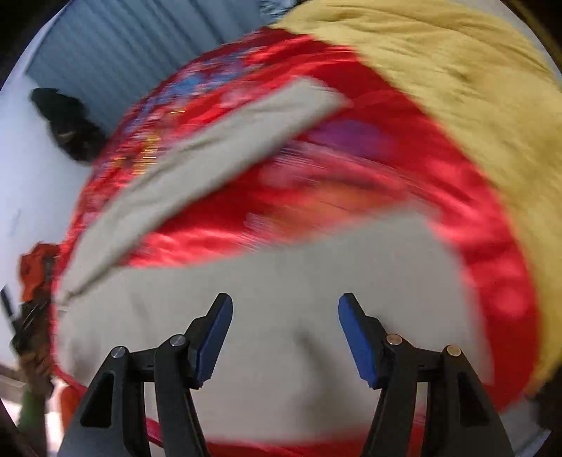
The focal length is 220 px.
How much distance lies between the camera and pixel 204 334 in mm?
81

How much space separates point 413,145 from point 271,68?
1.440 feet

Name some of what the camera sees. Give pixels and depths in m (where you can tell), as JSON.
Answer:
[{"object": "pants", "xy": [281, 281], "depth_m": 0.202}, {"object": "mustard-yellow blanket", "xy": [456, 88]}]

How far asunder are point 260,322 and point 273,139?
25.0 centimetres

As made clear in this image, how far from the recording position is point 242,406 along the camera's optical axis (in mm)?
160

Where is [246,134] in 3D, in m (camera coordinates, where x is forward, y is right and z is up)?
(0.331, -0.063, 0.181)

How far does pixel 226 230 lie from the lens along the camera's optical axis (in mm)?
259

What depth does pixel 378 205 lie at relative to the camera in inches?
7.62

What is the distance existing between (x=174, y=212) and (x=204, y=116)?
0.277m

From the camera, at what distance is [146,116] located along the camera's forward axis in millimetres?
764

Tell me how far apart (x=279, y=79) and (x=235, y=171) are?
0.271m

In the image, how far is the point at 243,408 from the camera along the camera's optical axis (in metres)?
0.159

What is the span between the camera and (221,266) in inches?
9.40

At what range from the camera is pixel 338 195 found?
0.217 m

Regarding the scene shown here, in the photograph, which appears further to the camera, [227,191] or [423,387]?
[227,191]

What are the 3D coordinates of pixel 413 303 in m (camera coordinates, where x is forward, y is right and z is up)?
(0.149, 0.106, -0.050)

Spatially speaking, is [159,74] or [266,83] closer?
[266,83]

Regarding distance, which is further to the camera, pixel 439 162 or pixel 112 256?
pixel 112 256
